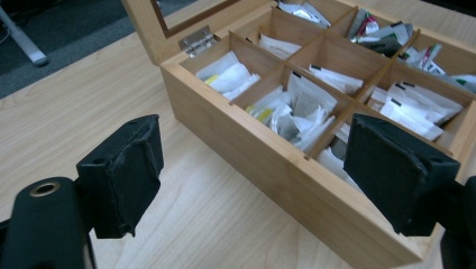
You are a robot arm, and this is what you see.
**Question:** Edge to edge, how wide is the metal hinge in millimeters?
**Answer:** 18

**Question:** Say which is nearer to the lens: the box or the lid.
**Answer:** box

**Question:** Depth to the metal hinge, please. Measure in millimeters.
**Answer:** 235

